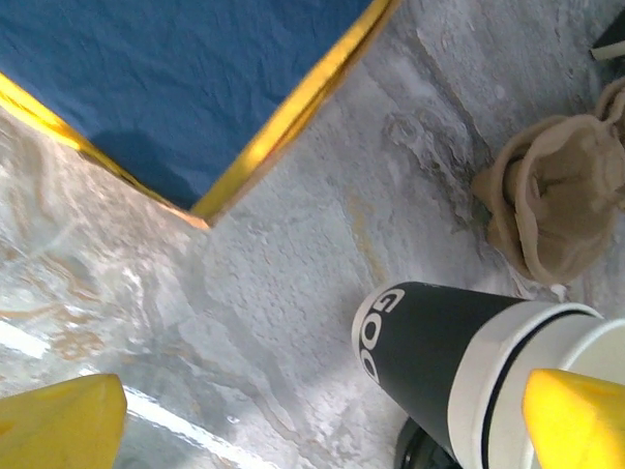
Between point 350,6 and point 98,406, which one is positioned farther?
point 350,6

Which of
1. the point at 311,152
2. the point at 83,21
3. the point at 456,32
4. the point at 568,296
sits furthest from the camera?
the point at 568,296

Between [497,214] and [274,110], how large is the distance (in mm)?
163

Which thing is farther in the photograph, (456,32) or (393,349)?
(456,32)

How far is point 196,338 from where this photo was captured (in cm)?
23.5

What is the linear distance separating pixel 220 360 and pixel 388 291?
0.354ft

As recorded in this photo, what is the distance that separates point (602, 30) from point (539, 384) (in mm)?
399

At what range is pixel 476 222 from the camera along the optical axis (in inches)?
12.27

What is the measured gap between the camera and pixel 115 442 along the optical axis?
0.299 ft

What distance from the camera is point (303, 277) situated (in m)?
0.259

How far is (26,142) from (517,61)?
0.337 metres

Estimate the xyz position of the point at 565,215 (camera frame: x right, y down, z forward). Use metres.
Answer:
(0.199, -0.015, 0.315)

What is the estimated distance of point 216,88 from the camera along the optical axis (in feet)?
0.593

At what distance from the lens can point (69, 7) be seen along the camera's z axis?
157mm

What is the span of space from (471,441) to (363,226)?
0.507 feet

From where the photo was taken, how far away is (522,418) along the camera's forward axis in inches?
5.09

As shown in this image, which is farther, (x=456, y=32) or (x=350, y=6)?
(x=456, y=32)

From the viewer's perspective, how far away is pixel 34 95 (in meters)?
0.158

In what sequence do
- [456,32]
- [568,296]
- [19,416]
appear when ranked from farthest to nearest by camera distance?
[568,296], [456,32], [19,416]

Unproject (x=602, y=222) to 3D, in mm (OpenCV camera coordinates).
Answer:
(215, -9, 296)

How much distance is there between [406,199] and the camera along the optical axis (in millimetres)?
285

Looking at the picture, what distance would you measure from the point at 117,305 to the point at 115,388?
14.1 cm

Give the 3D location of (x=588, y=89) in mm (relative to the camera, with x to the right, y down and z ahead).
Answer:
(242, -127, 352)
